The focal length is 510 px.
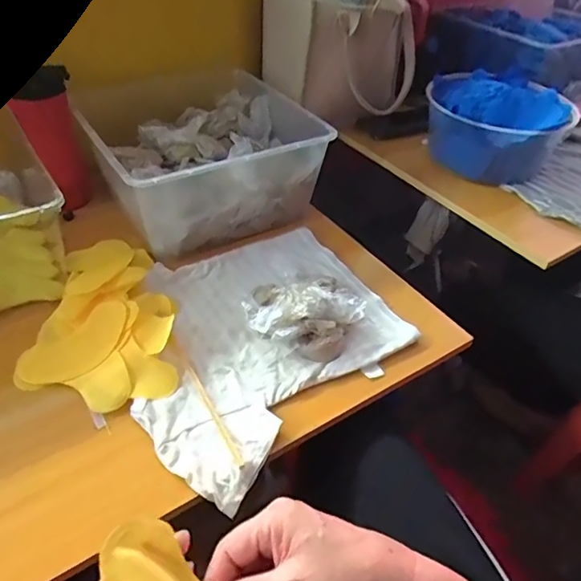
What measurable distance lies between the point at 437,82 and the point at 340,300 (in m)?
0.49

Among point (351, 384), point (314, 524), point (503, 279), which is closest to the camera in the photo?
point (314, 524)

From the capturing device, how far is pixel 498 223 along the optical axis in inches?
27.83

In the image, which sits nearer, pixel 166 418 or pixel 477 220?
pixel 166 418

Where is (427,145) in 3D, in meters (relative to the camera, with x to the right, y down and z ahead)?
(0.232, -0.246, 0.858)

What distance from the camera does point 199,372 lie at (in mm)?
548

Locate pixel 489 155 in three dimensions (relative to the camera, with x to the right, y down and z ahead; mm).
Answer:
(299, -203, 760)

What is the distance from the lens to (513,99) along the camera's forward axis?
764mm

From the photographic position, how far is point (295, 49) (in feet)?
2.70

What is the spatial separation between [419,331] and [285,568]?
1.178 feet

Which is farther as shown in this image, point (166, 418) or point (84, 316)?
point (84, 316)

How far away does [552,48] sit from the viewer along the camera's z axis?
92.7 centimetres

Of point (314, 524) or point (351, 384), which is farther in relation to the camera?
point (351, 384)

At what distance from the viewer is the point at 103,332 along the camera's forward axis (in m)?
0.57

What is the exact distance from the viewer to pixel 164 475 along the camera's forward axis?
463 mm

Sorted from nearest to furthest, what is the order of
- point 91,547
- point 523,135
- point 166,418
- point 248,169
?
1. point 91,547
2. point 166,418
3. point 248,169
4. point 523,135

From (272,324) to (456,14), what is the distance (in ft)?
2.60

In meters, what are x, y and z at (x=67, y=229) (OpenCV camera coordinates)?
(-0.327, -0.090, 0.739)

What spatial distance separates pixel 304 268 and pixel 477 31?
2.163 ft

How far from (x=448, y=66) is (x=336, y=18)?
428mm

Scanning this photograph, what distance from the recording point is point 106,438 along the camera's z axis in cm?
49.0

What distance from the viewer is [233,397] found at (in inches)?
20.70

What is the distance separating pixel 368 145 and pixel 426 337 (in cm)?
40.5
